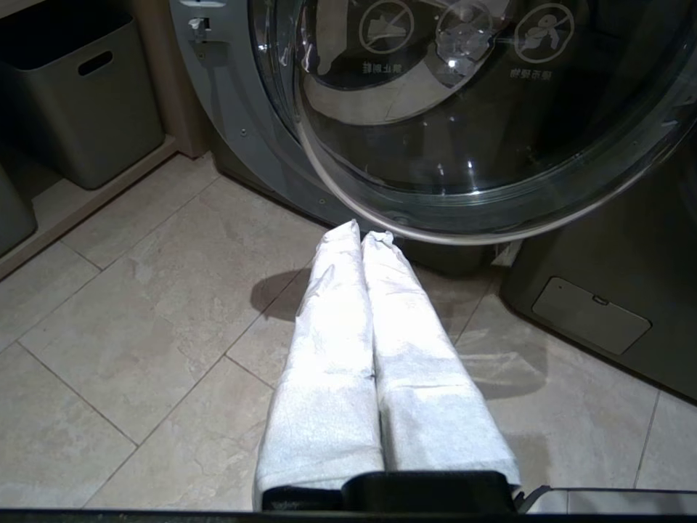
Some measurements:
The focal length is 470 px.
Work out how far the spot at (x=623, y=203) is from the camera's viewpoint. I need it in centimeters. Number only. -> 67.4
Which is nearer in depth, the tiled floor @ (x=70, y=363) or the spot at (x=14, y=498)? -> spot at (x=14, y=498)
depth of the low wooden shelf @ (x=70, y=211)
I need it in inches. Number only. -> 40.0
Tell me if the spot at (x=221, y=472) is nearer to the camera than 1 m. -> yes
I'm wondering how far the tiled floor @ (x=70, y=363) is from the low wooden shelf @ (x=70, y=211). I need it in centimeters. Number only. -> 37.4
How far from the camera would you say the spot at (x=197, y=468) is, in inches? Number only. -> 28.5
